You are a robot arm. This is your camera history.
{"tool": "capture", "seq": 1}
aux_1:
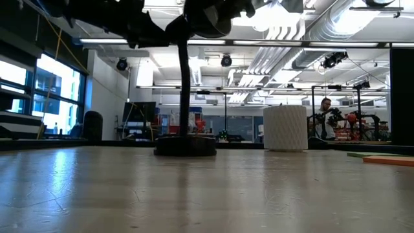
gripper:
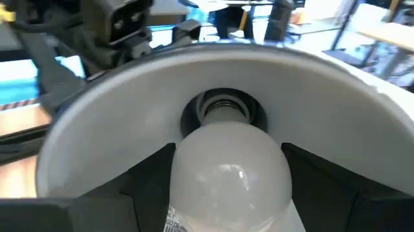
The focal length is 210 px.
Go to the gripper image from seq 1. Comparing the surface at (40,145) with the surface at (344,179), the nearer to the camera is the surface at (344,179).
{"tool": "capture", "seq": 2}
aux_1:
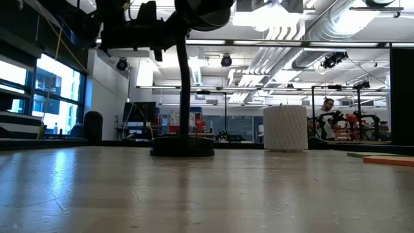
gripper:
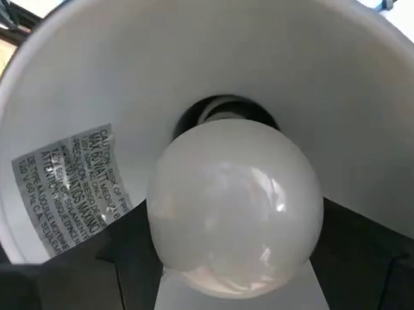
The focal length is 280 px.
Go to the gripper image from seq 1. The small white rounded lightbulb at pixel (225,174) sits 8 centimetres from the camera.
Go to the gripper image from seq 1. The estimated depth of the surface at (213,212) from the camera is 8 centimetres.
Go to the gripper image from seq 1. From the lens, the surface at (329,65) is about 7 centimetres away.
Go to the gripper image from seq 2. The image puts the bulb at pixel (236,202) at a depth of 7 centimetres.
